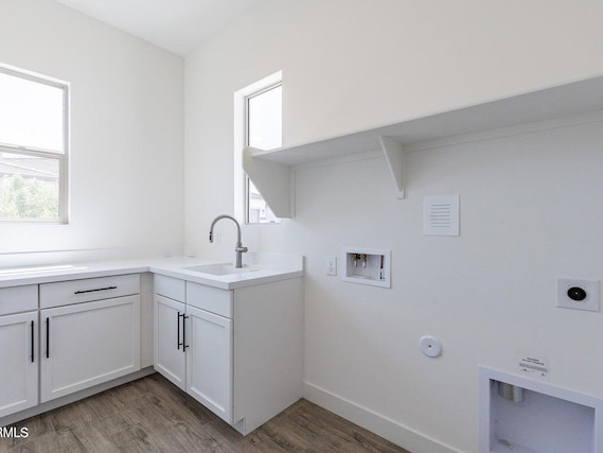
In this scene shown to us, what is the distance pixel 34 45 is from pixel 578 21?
323 centimetres

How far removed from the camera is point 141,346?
2.21m

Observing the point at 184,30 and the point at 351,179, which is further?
the point at 184,30

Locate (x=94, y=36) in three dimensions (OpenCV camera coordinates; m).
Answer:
(-1.72, -1.58, 2.51)

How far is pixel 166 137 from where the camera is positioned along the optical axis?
2988 mm

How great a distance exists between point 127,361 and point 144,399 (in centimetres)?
30

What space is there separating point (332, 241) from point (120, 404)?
171cm

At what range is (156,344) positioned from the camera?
2.22m

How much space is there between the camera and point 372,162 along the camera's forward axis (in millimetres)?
1738

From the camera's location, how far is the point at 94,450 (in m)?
1.54

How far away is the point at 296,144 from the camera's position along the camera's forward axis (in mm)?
1633

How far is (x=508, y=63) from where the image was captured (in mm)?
1333

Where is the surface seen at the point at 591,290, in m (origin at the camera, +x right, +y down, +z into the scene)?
(1.05, 0.23, 1.16)

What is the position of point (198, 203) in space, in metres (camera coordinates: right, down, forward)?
(-0.99, -0.22, 2.93)

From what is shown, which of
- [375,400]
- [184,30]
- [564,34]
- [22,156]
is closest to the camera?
[564,34]

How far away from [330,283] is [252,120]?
1521 mm

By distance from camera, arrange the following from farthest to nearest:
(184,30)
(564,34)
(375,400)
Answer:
(184,30), (375,400), (564,34)

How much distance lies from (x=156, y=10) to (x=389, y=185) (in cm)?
231

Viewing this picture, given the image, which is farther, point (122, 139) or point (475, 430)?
point (122, 139)

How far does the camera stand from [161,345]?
2.16 meters

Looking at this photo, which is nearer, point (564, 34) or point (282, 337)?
point (564, 34)

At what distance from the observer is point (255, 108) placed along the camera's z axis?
2.56 meters

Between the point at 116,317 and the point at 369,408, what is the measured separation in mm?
1730
